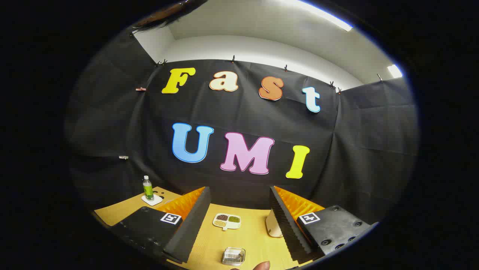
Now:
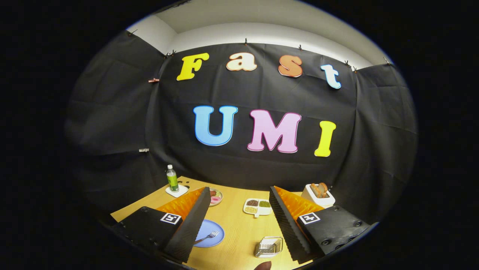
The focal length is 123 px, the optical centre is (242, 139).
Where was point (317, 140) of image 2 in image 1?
[289, 163]
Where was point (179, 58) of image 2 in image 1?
[168, 69]
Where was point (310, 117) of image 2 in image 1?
[283, 141]
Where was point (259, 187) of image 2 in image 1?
[230, 204]
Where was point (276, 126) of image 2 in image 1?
[249, 149]
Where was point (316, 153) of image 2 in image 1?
[287, 175]
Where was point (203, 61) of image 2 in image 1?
[189, 76]
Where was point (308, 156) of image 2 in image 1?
[279, 177]
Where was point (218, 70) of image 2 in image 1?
[201, 88]
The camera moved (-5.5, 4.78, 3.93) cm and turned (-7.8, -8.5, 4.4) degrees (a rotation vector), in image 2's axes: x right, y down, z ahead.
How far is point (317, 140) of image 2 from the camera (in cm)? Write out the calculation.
In image 1: (289, 163)
Lens distortion: too large to triangulate
Depth ≈ 74.8 cm
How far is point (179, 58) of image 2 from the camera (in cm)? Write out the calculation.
In image 1: (168, 69)
Lens distortion: too large to triangulate
Depth ≈ 82.0 cm
